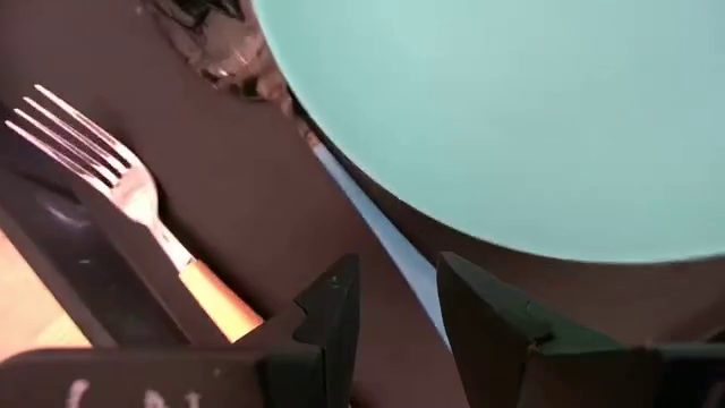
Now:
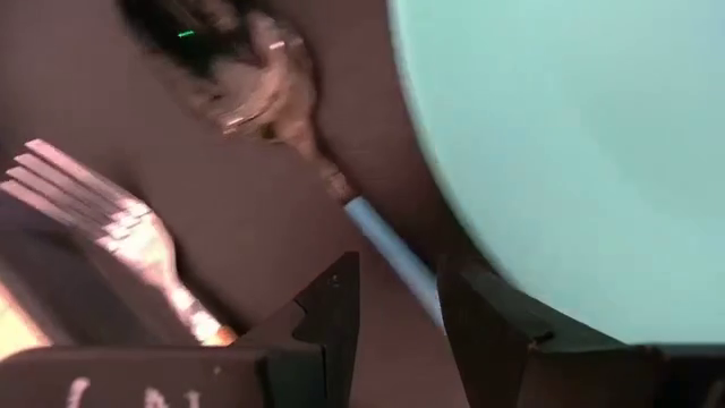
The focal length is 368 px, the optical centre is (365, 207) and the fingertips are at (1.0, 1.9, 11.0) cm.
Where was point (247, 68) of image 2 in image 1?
[235, 23]
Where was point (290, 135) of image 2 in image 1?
[272, 94]
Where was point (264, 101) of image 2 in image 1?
[250, 56]
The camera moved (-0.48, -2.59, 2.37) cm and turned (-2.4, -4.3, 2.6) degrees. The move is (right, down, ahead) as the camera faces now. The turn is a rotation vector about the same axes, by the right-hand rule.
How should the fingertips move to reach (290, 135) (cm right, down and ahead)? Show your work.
Same point in image 1: (272, 94)
Lens distortion: small
Without the rotation = (272, 94) rotated by (2.4, 4.3, -2.6) degrees = (295, 83)
Shift in y = 83 - 135 = -52 px
Pixels from centre = 83 - 207 = -124 px
Depth = (focal length · move down - pixels from centre · move ahead) / shift = (368 · (-2.59) - (-124) · 2.37) / (-52) = (-953.12 - (-293.88)) / (-52) = -659.24 / (-52) = 12.7 cm
Right of the camera = (x - centre x) · depth / focal length = (290 - 365) · 12.7 / 368 = -2.6 cm
Down from the camera = (y - centre y) · depth / focal length = (135 - 207) · 12.7 / 368 = -2.5 cm
Offset = (right, down, depth) - fingertips = (-2.6, -2.5, 12.7) - (1.0, 1.9, 11.0) = (-3.6, -4.4, 1.7) cm
Between the fingers? no
